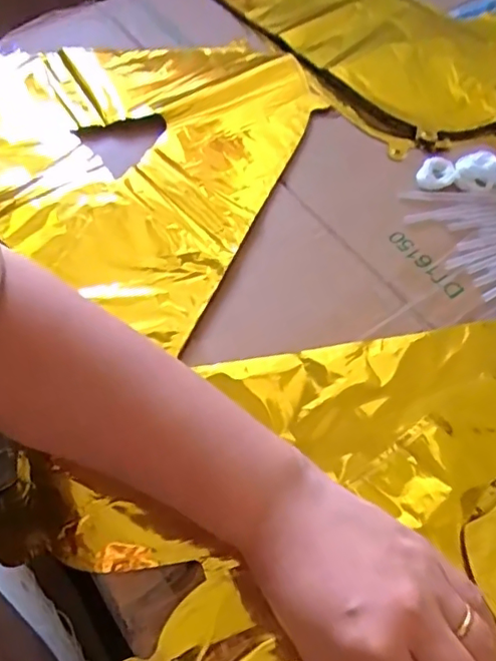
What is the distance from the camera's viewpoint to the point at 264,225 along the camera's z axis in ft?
1.379

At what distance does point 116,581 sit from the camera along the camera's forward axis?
30.0 centimetres

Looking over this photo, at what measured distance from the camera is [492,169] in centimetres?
44.7

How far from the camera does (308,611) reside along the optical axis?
9.67 inches

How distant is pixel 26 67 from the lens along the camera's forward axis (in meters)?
0.524

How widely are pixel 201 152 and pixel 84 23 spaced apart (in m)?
0.246

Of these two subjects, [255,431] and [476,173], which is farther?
[476,173]

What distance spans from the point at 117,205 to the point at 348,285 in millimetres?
175

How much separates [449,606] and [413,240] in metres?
0.250

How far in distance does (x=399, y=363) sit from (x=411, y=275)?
73 mm

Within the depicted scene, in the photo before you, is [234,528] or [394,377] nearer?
[234,528]

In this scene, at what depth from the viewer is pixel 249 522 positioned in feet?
0.866

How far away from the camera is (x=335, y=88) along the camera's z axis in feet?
1.661

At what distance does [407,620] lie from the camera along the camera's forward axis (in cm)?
23.4

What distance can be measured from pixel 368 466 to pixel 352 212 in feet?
0.625

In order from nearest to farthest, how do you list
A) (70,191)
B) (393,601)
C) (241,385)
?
(393,601) → (241,385) → (70,191)

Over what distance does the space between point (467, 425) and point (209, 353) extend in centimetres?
15.8

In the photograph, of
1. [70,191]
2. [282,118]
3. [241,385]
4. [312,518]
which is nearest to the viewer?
[312,518]

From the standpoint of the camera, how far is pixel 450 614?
249mm

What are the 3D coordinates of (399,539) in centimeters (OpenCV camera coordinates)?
(6.9, 9.5, 26.4)

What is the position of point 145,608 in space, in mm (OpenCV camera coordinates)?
(-53, 144, 294)

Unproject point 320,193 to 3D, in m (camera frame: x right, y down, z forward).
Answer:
(0.054, -0.102, 0.435)
